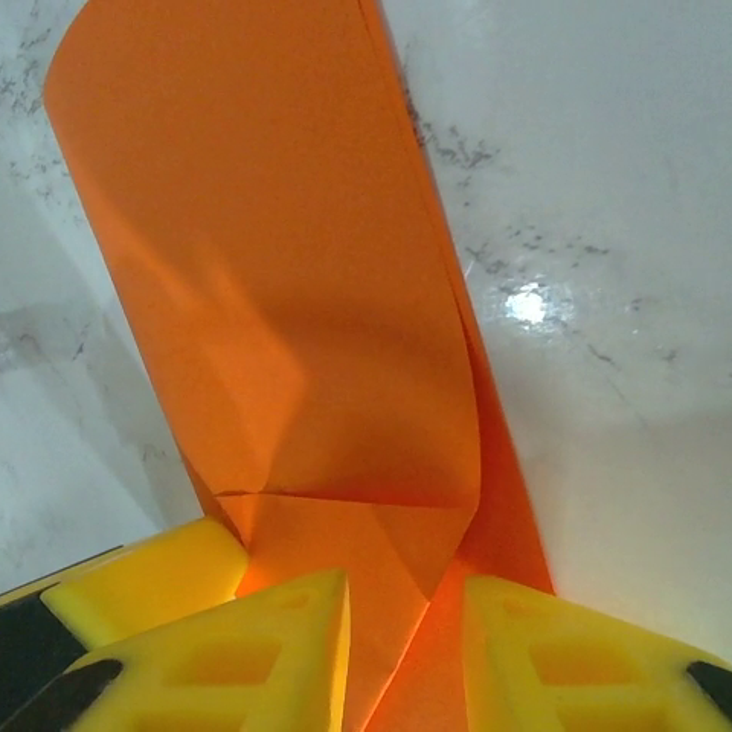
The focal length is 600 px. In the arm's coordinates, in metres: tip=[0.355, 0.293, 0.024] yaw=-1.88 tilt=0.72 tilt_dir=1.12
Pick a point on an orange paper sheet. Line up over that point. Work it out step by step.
Orange paper sheet: at (246, 160)
Going straight down, the gripper lands at: (442, 575)
Gap right in the picture ≈ -0.042 m
Gap up in the picture ≈ 0.064 m
Picture right, in the arm's axes = (cos(yaw), sin(yaw)) = (cos(-1.88), sin(-1.88)) = (-0.304, -0.953)
Picture up, in the arm's axes = (-sin(yaw), cos(yaw)) = (0.953, -0.304)
Move = gap right × picture right + gap up × picture up = -0.042 × (-0.304, -0.953) + 0.064 × (0.953, -0.304) = (0.074, 0.021) m
Goal = tip + move = (0.355, 0.293) + (0.074, 0.021) = (0.429, 0.314) m
Length of the move = √(0.074² + 0.021²) = 0.077 m
Lined up to begin with (within 0.02 m)? 0.077 ≥ 0.02, so no
